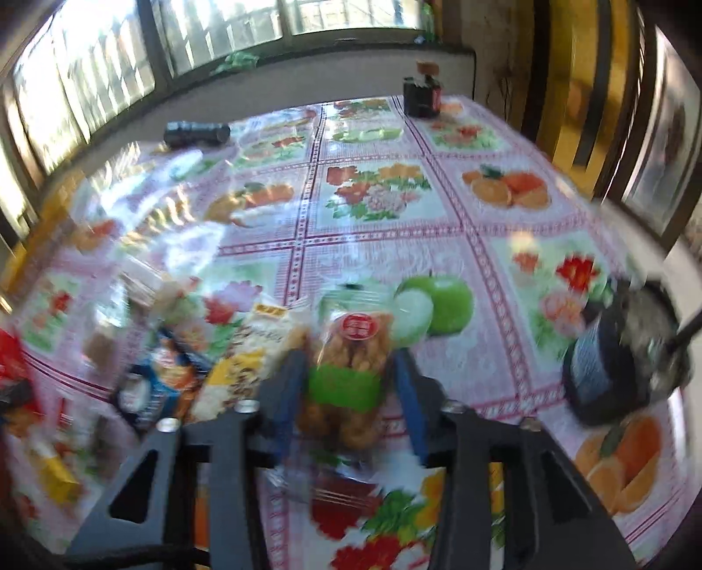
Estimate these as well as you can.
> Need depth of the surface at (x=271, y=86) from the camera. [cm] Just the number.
81.8
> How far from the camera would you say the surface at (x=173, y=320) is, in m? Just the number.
0.155
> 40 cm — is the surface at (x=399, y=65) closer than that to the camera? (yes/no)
no
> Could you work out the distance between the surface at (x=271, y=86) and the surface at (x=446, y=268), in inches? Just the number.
43.1
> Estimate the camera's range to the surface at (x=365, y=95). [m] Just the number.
0.889
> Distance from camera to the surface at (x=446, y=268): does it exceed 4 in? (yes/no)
yes
